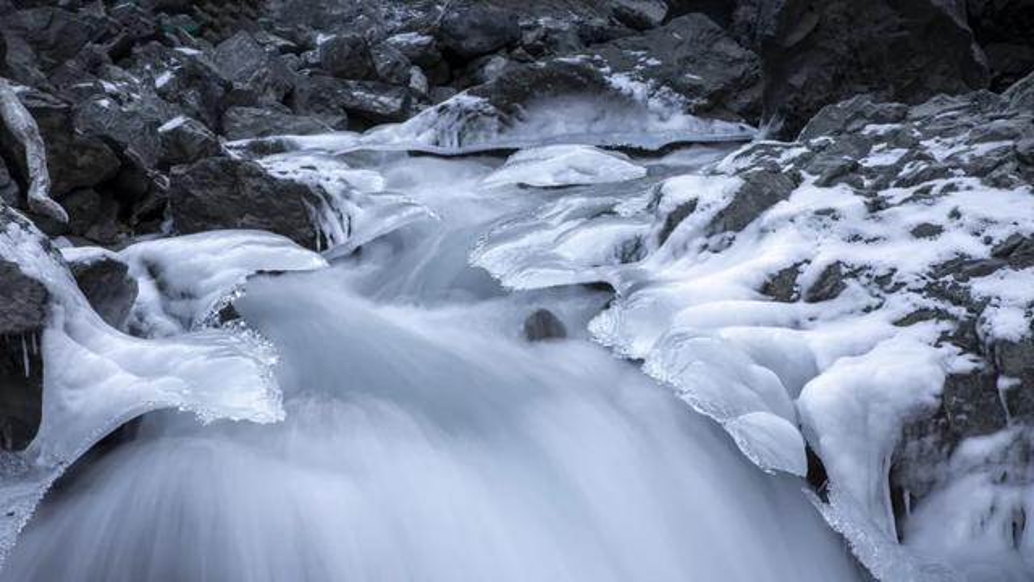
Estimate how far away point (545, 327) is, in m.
4.734
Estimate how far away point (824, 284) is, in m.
4.156
